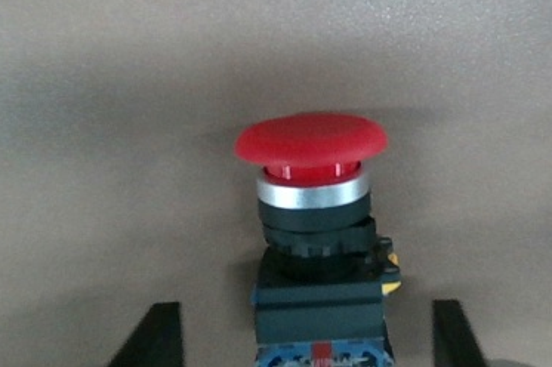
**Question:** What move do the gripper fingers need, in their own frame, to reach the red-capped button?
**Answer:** 0.2cm right; 5.5cm up; 2.4cm back.

